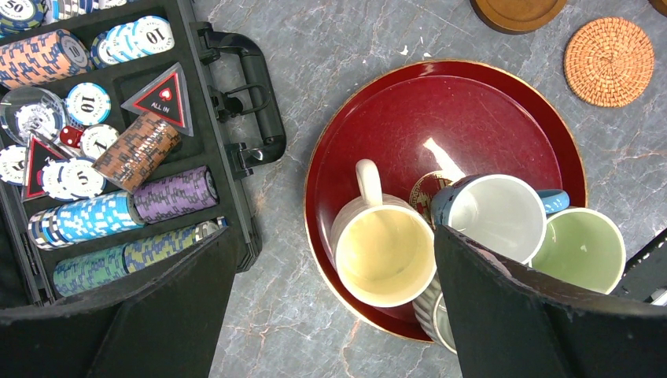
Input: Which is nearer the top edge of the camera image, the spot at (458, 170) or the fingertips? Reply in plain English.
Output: The spot at (458, 170) is nearer the top of the camera image than the fingertips.
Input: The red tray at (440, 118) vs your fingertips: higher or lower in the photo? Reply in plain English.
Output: The red tray at (440, 118) is higher in the photo.
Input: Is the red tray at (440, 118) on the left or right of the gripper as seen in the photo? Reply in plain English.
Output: I'd say right.
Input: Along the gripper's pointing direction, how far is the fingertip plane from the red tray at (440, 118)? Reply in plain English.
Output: About 219 millimeters along the axis.
